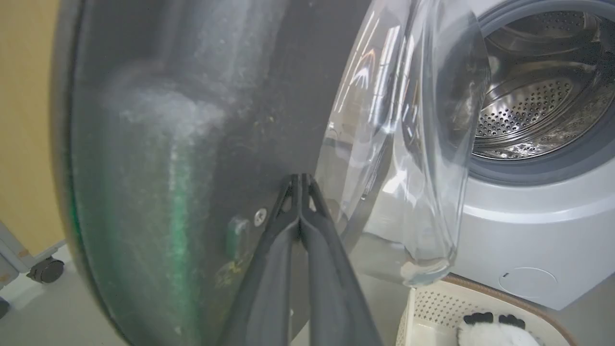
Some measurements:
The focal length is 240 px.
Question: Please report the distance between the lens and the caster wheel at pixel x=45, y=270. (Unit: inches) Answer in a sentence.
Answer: The caster wheel at pixel x=45, y=270 sits 22.6 inches from the camera.

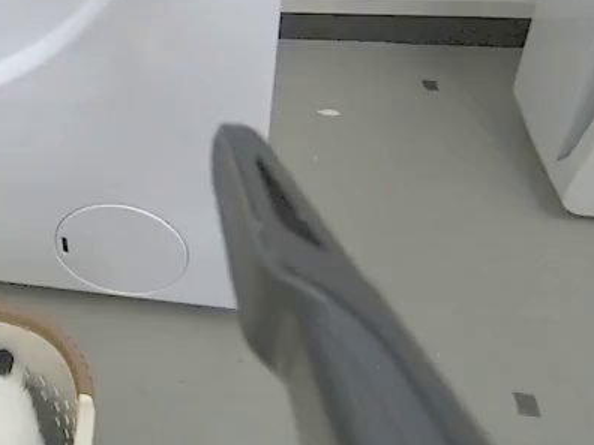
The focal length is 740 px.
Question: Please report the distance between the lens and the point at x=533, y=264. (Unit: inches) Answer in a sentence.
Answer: The point at x=533, y=264 sits 31.9 inches from the camera.

